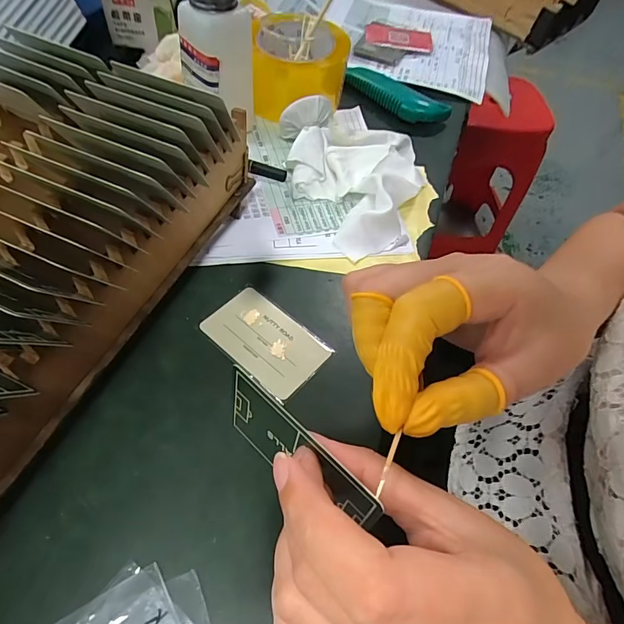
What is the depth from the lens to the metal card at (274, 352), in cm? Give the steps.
Edge pixels: (223, 304), (308, 380)
Actual size across the view ≈ 8.2 cm
Size in pixels = √((308 - 223)² + (380 - 304)²) = 114 px
Focal length ≈ 410 px
Distance = focal length · actual size / size in pixels = 410 · 8.2 / 114 = 29.5 cm
